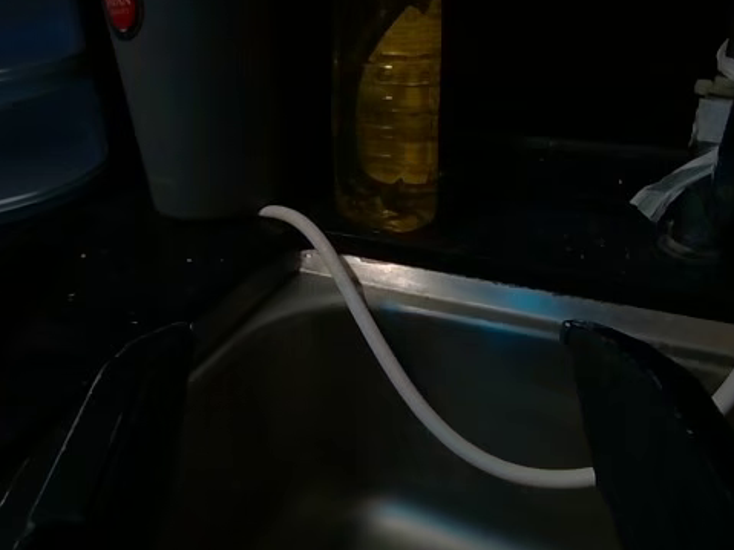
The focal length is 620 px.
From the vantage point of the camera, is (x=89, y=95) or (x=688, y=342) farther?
(x=89, y=95)

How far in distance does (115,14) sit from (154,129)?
0.081 m

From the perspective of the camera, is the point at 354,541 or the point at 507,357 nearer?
the point at 507,357

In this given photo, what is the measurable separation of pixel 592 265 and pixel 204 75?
0.939 ft

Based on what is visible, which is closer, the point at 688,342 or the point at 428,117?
the point at 688,342

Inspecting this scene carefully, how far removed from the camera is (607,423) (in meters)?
0.097

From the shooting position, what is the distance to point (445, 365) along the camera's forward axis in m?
0.422

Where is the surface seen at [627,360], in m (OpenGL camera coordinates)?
(0.037, -0.012, -0.091)

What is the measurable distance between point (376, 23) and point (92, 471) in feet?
1.278

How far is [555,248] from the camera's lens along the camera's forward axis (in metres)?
0.420

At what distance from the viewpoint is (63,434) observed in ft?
0.241

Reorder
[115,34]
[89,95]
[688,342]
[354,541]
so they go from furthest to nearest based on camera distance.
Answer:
[89,95]
[354,541]
[115,34]
[688,342]

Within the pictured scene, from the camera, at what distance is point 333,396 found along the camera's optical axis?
435 millimetres

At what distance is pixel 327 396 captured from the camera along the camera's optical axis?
434 millimetres

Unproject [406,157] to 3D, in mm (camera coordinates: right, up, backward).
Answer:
(27, 84, -436)

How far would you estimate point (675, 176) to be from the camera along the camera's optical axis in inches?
13.49

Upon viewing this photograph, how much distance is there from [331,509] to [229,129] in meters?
0.295

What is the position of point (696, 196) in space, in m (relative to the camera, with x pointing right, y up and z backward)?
(0.183, 0.044, -0.353)

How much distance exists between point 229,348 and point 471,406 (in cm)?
16.8

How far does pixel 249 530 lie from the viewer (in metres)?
0.435

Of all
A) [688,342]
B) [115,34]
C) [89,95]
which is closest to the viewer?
[688,342]

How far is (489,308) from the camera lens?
15.97 inches
